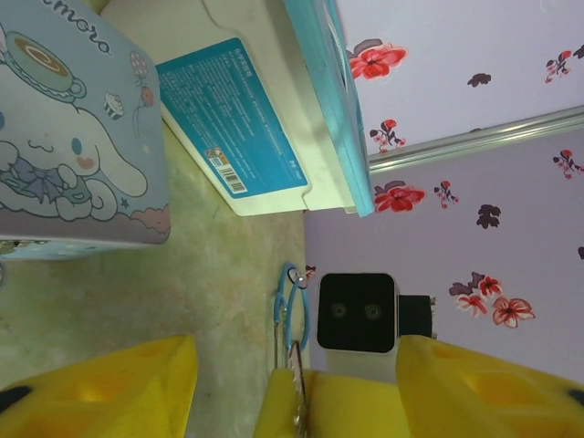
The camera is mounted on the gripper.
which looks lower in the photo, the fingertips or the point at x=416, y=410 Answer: the point at x=416, y=410
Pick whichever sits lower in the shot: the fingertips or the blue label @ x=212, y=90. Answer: the fingertips
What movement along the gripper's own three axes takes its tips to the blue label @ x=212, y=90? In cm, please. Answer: 8.0 cm to the left; 1.5 cm up; 27.5 cm forward
